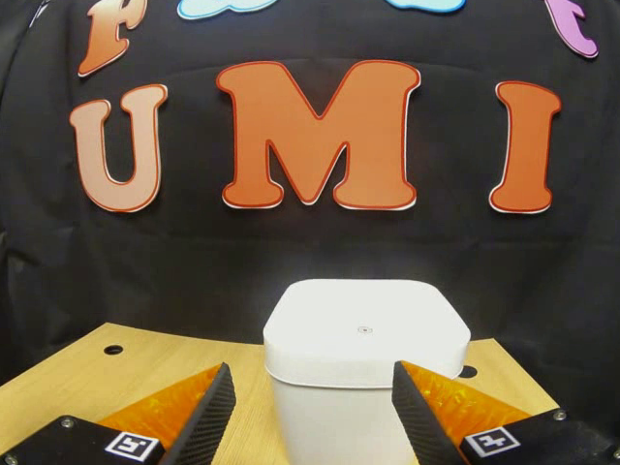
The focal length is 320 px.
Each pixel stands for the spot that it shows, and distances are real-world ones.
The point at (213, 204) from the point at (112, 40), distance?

roughly 51.3 centimetres

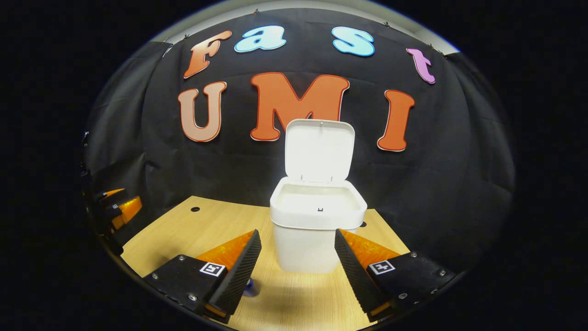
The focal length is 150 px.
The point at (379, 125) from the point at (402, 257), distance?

roughly 54.5 centimetres

